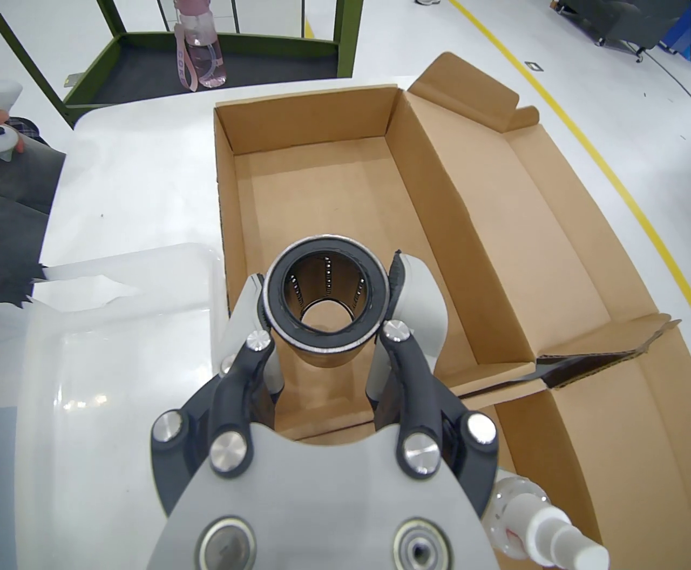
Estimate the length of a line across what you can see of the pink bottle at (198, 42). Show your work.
True size ~ 9.6 cm
Edges: (177, 46), (217, 40)
Size in pixels = sqrt((217 - 177)**2 + (46 - 40)**2) = 40 px
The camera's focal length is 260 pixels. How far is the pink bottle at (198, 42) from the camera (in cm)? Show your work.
Distance from the camera = focal length * true size / size in pixels = 260 * 9.6 / 40 = 62.4 cm
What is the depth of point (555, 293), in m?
0.230
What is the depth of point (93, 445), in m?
0.203
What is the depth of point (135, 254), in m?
0.166
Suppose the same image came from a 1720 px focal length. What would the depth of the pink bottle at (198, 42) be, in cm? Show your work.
Distance from the camera = focal length * true size / size in pixels = 1720 * 9.6 / 40 = 412.8 cm
